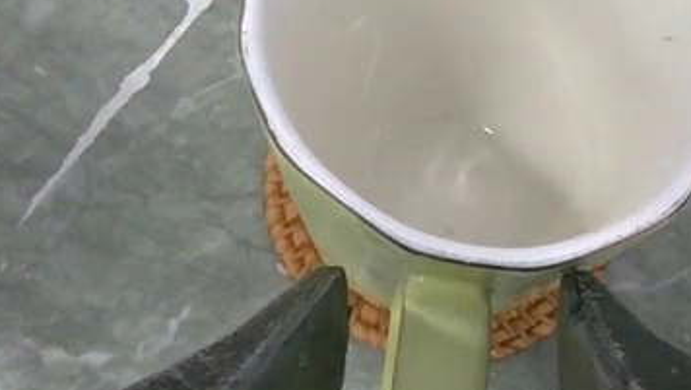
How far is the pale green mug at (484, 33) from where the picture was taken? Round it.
Around 7 inches.
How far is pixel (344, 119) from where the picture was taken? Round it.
Around 7 inches.
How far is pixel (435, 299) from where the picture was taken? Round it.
Around 5 inches.
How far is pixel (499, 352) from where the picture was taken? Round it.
Around 9 inches.
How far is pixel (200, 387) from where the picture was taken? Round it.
Around 4 inches.
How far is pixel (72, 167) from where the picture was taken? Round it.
Around 10 inches.
